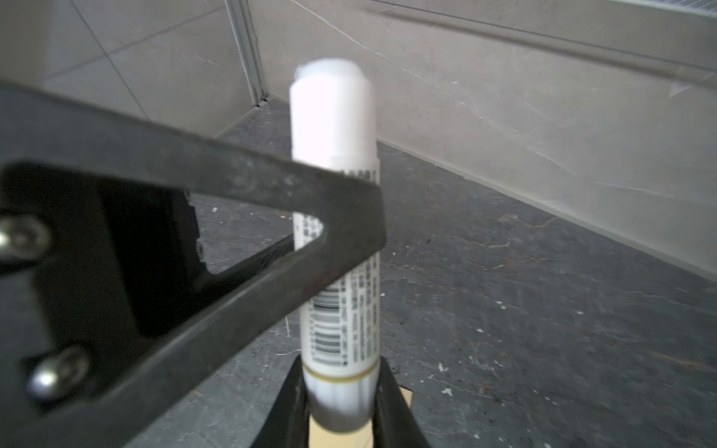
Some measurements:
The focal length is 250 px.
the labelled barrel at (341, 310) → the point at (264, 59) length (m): 0.737
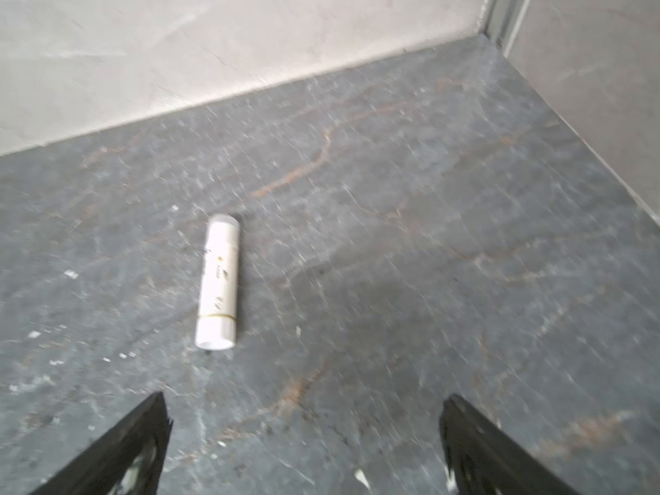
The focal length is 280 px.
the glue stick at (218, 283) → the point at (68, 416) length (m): 0.138
